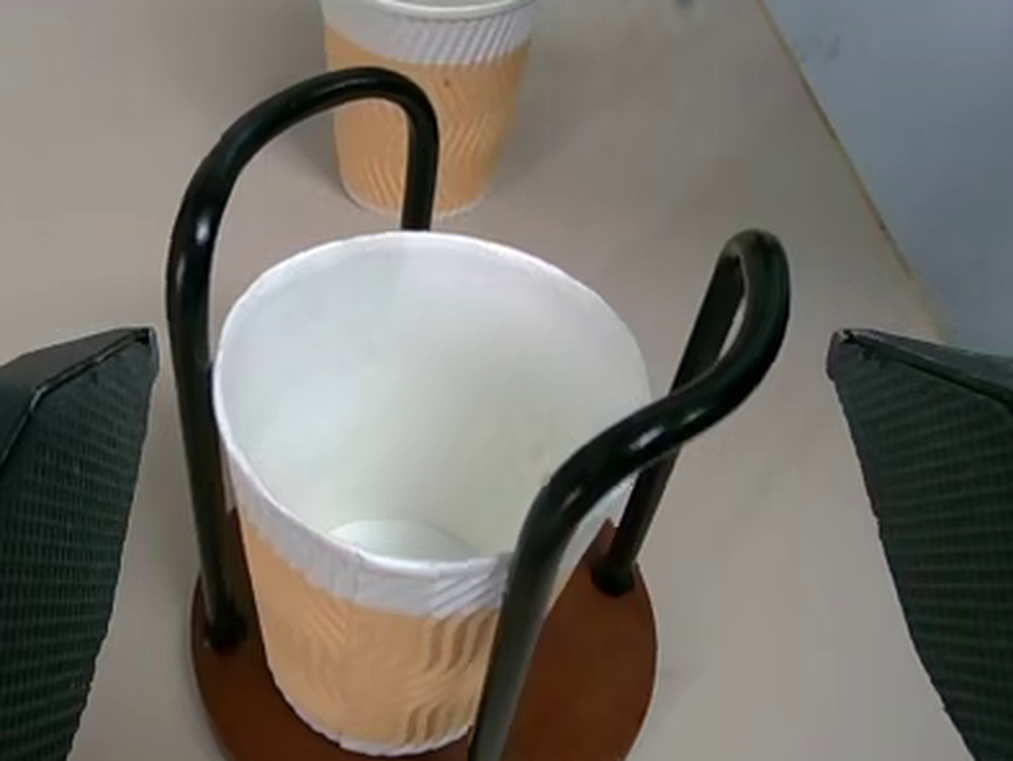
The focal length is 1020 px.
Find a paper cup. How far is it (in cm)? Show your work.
Pixel: (404, 376)
Edges: (271, 663), (499, 248)
Apparent size = sqrt((499 - 271)^2 + (663 - 248)^2) = 474 px
Actual size ≈ 9.3 cm
Distance = focal length * actual size / apparent size = 1020 * 9.3 / 474 = 20.0 cm
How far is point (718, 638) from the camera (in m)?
0.24
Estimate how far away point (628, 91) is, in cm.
40.2
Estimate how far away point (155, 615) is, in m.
0.24
